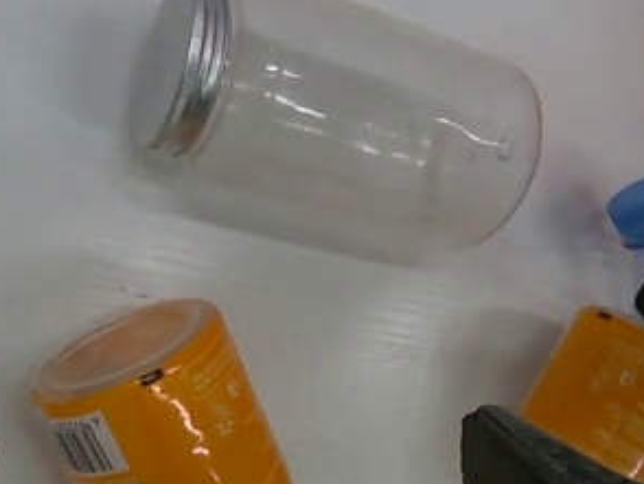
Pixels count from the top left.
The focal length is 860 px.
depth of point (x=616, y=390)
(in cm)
About 31.7 centimetres from the camera.
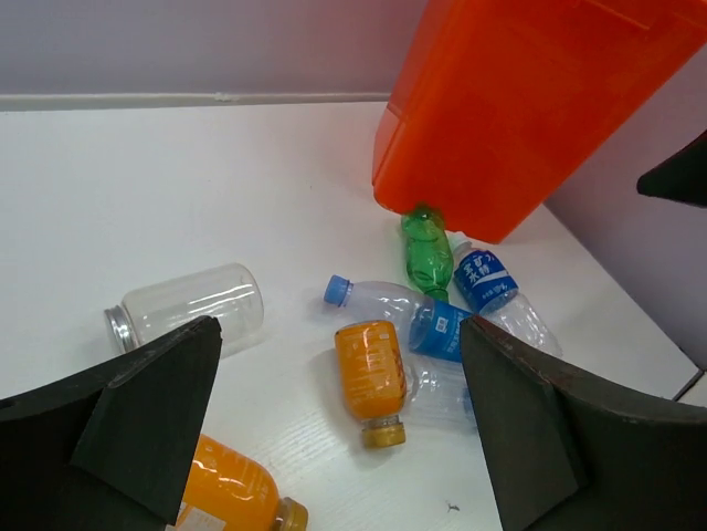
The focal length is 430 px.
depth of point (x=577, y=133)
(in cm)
About 52.0 centimetres from the camera.
